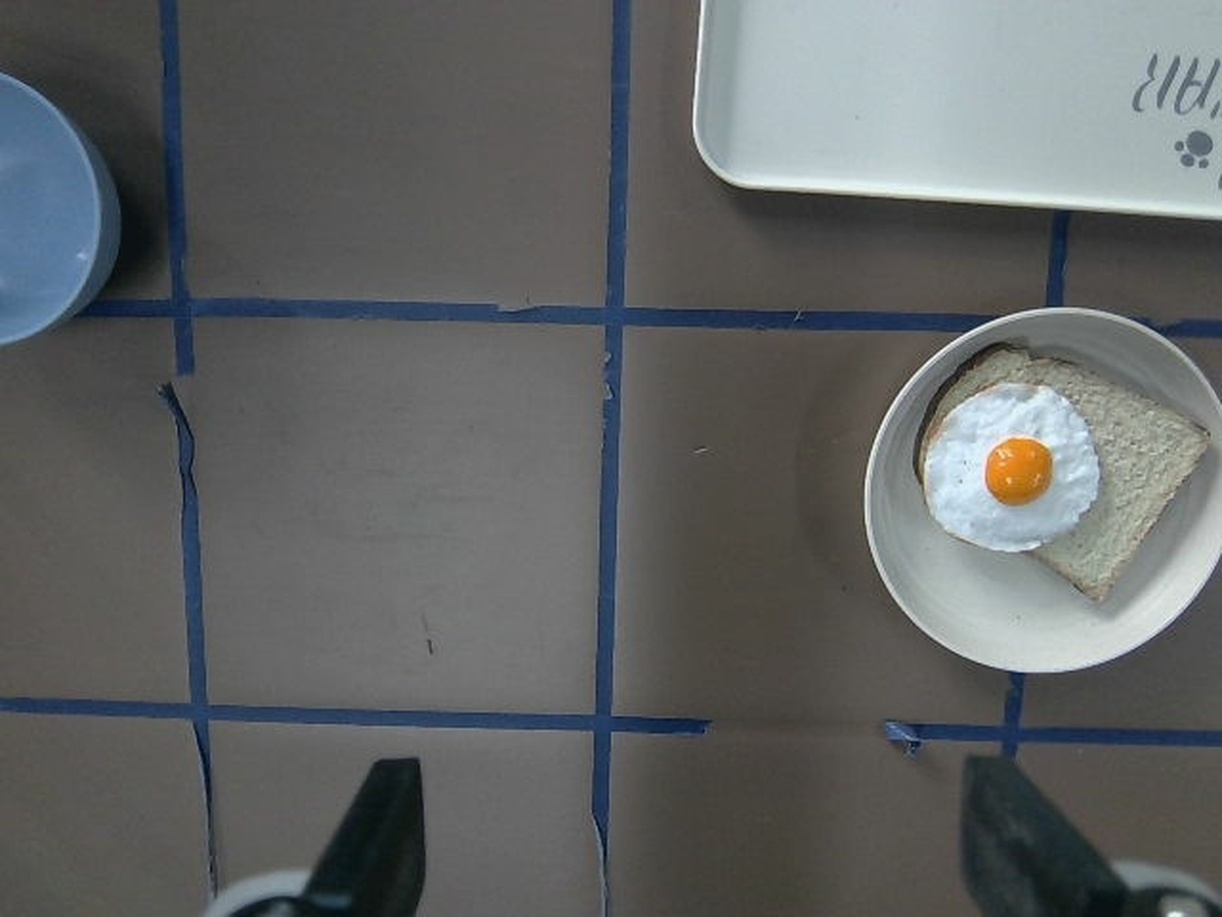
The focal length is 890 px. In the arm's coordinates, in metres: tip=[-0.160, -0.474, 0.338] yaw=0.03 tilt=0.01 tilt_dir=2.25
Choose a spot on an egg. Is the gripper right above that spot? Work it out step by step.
Egg: at (1012, 463)
Where the gripper would land: (647, 499)
Error right in the picture ≈ 0.192 m
Error up in the picture ≈ 0.020 m
Picture right, in the arm's axes = (cos(yaw), sin(yaw)) = (cos(0.03), sin(0.03)) = (1.000, 0.030)
Picture up, in the arm's axes = (-sin(yaw), cos(yaw)) = (-0.030, 1.000)
Move = error right × picture right + error up × picture up = 0.192 × (1.000, 0.030) + 0.020 × (-0.030, 1.000) = (0.191, 0.026) m
New position = tip + move = (-0.160, -0.474) + (0.191, 0.026) = (0.031, -0.448) m
Length of the move = √(0.191² + 0.026²) = 0.193 m
Lined up (within 0.02 m)? 0.193 ≥ 0.02, so no
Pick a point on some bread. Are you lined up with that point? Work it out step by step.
Bread: at (1148, 447)
Where the gripper would land: (647, 499)
Error right in the picture ≈ 0.269 m
Error up in the picture ≈ 0.026 m
Picture right, in the arm's axes = (cos(yaw), sin(yaw)) = (cos(0.03), sin(0.03)) = (1.000, 0.030)
Picture up, in the arm's axes = (-sin(yaw), cos(yaw)) = (-0.030, 1.000)
Move = error right × picture right + error up × picture up = 0.269 × (1.000, 0.030) + 0.026 × (-0.030, 1.000) = (0.268, 0.034) m
New position = tip + move = (-0.160, -0.474) + (0.268, 0.034) = (0.108, -0.440) m
Length of the move = √(0.268² + 0.034²) = 0.270 m
Lined up (within 0.02 m)? 0.270 ≥ 0.02, so no
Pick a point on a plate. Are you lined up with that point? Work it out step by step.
Plate: at (999, 610)
Where the gripper would land: (647, 499)
Error right in the picture ≈ 0.200 m
Error up in the picture ≈ -0.068 m
Picture right, in the arm's axes = (cos(yaw), sin(yaw)) = (cos(0.03), sin(0.03)) = (1.000, 0.030)
Picture up, in the arm's axes = (-sin(yaw), cos(yaw)) = (-0.030, 1.000)
Move = error right × picture right + error up × picture up = 0.200 × (1.000, 0.030) + (-0.068) × (-0.030, 1.000) = (0.202, -0.062) m
New position = tip + move = (-0.160, -0.474) + (0.202, -0.062) = (0.042, -0.536) m
Length of the move = √(0.202² + (-0.062)²) = 0.211 m
Lined up (within 0.02 m)? 0.211 ≥ 0.02, so no
